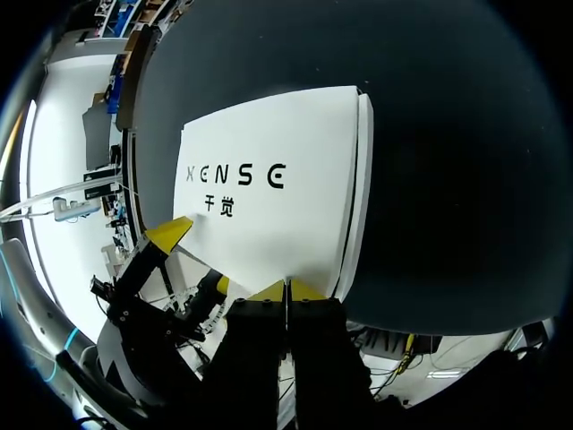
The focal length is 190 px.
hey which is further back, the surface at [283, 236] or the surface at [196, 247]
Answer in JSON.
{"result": "surface at [196, 247]"}
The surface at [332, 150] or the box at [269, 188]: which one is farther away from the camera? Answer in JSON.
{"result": "box at [269, 188]"}
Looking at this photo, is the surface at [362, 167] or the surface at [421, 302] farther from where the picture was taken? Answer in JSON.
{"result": "surface at [421, 302]"}
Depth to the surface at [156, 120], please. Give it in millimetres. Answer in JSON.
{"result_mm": 332}
